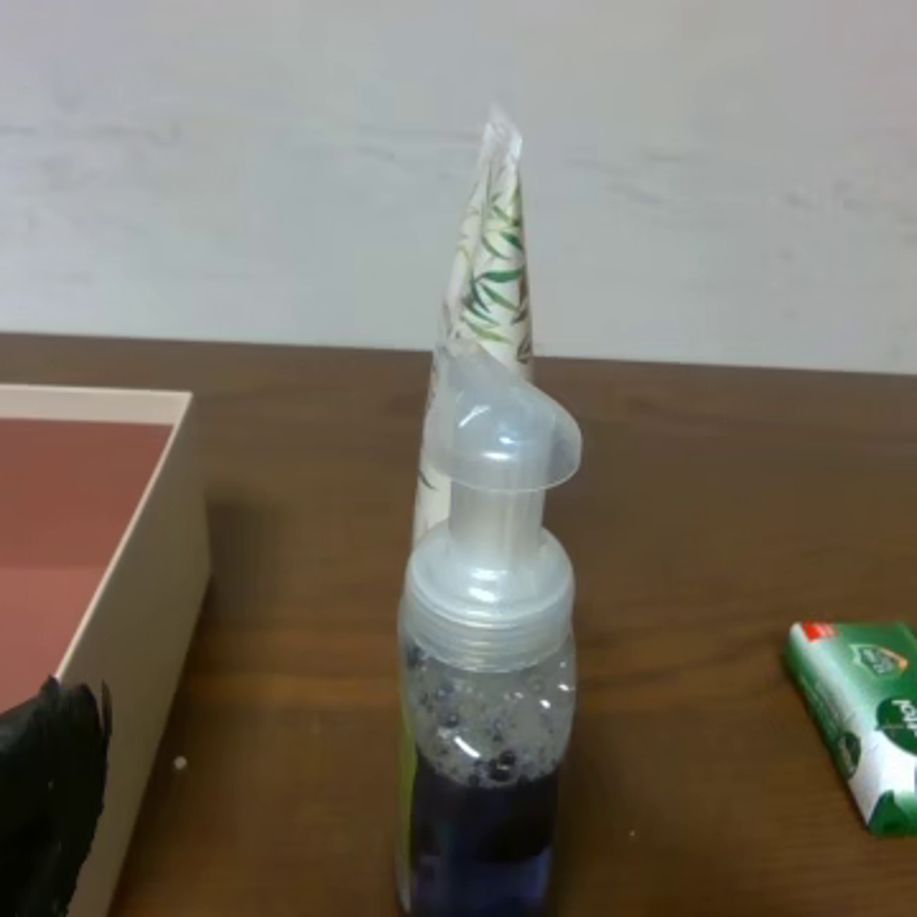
Q1. Using a depth slice that isolates whichever of the green packet seen at 869,678 and the bottle seen at 485,612 is nearer, would the slice exclude the bottle seen at 485,612?
A1. no

Q2. If we want the bottle seen at 485,612 and the green packet seen at 869,678 less likely to touch, which way should the green packet seen at 869,678 be nudged sideways in the picture, left or right?
A2. right

Q3. Looking from the camera, where would a wedge on the bottle seen at 485,612 stop it from drifting sideways into the green packet seen at 869,678, right or left?
A3. right

